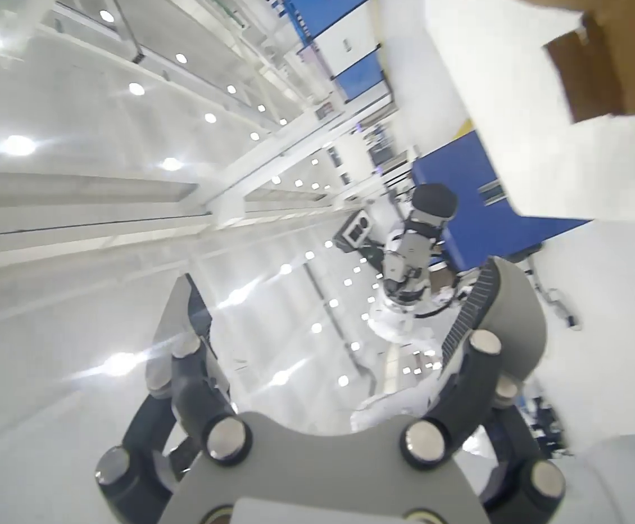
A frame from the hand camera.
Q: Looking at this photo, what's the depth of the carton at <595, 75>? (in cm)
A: About 18.6 centimetres.
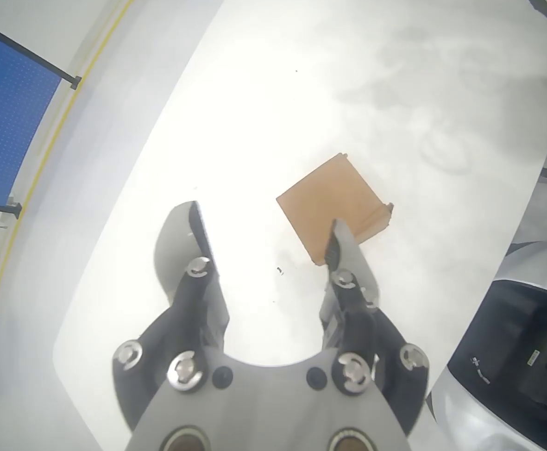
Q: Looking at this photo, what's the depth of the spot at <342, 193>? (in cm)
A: About 21.0 centimetres.
